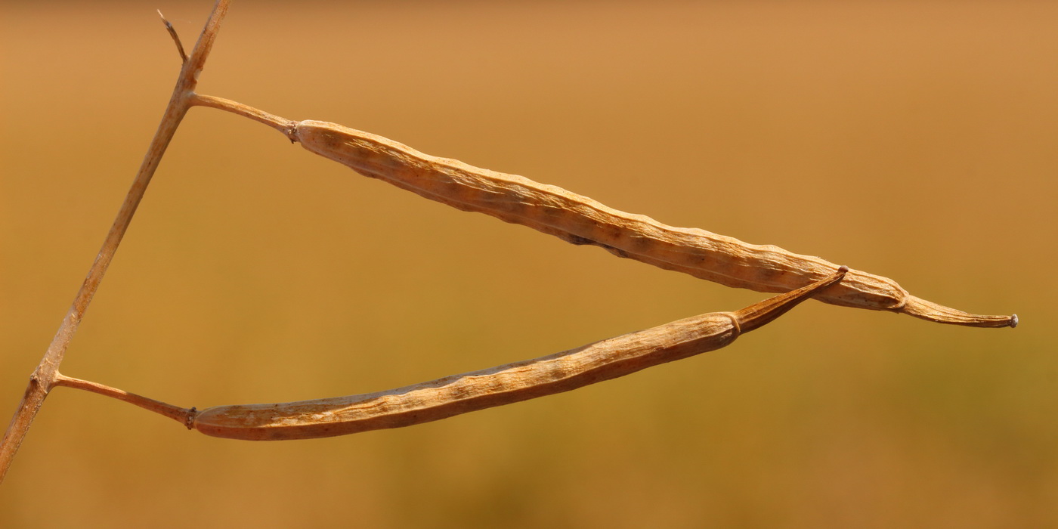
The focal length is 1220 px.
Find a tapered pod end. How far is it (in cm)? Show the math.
Location: (782, 303)
Edges: (738, 324), (848, 271)
Size in pixels = sqrt((848 - 738)^2 + (324 - 271)^2) = 122 px
True size ≈ 1.1 cm
Depth = focal length * true size / size in pixels = 1220 * 1.1 / 122 = 11.0 cm
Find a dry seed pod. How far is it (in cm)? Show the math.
Location: (613, 227)
Edges: (219, 107), (1013, 323)
Size in pixels = sqrt((1013 - 219)^2 + (323 - 107)^2) = 823 px
True size ≈ 7.6 cm
Depth = focal length * true size / size in pixels = 1220 * 7.6 / 823 = 11.3 cm
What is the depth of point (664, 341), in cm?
10.9
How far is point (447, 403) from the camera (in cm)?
11.1
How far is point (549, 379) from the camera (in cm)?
11.1
